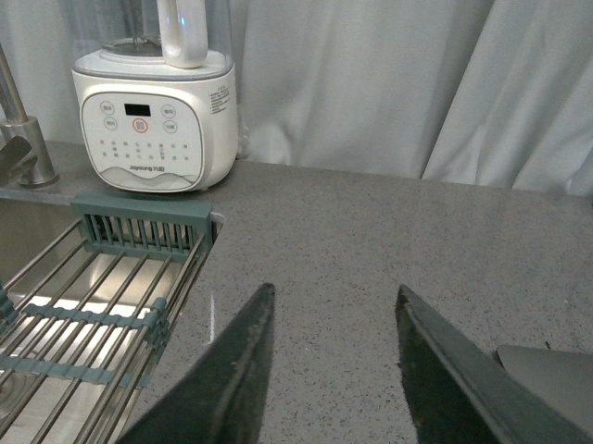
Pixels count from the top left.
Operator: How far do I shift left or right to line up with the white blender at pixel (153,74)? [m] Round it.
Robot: Measured left/right from the fingertips, the white blender at pixel (153,74) sits 0.18 m to the left.
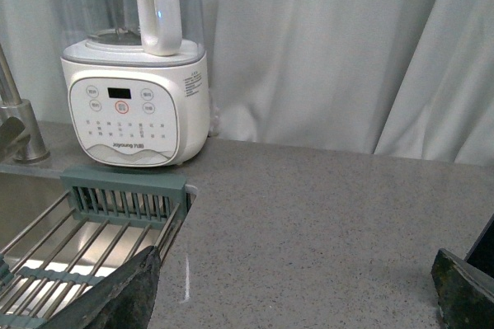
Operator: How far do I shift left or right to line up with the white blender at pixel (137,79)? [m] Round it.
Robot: Measured left/right from the fingertips, the white blender at pixel (137,79) sits 0.18 m to the left.
